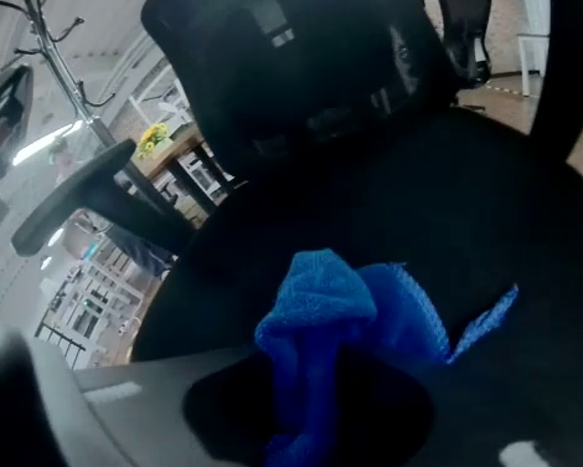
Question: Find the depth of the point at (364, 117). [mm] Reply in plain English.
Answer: The estimated depth of the point at (364, 117) from the camera is 275mm.

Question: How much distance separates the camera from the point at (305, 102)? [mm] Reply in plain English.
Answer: The distance from the camera to the point at (305, 102) is 277mm.

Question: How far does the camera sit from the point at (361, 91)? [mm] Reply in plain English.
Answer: The point at (361, 91) lies at roughly 247mm from the camera.

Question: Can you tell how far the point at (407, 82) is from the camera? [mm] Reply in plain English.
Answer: The camera depth at the point at (407, 82) is 218mm.

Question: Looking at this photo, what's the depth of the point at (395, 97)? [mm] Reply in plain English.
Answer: The camera sees the point at (395, 97) at a depth of 240mm.

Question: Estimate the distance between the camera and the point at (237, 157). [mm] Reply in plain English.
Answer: Measured from the camera, the point at (237, 157) is 374mm away.

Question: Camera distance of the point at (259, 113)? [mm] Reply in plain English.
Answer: The camera's distance to the point at (259, 113) comes out to 302mm.

